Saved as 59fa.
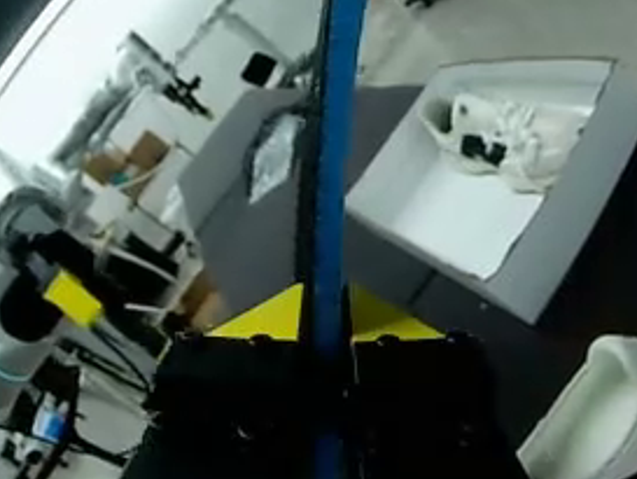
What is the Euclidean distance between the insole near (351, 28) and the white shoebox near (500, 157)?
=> approximately 58.4 centimeters
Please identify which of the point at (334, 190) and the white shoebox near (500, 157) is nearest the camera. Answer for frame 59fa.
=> the point at (334, 190)
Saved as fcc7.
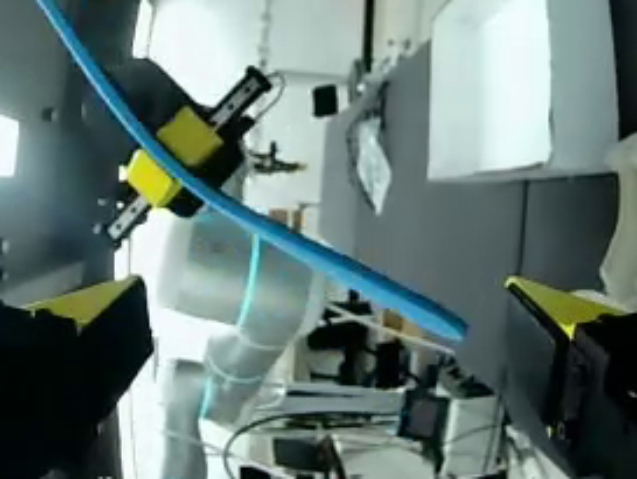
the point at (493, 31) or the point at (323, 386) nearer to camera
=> the point at (493, 31)
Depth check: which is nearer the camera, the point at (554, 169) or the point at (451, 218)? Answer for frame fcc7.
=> the point at (554, 169)
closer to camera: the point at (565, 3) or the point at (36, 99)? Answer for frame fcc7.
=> the point at (565, 3)
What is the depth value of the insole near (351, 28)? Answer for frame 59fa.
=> approximately 8.1 centimeters
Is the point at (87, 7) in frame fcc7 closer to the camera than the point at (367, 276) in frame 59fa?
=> no
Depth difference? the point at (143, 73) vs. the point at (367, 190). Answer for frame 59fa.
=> approximately 73.2 centimeters
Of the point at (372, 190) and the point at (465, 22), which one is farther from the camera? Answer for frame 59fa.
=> the point at (465, 22)
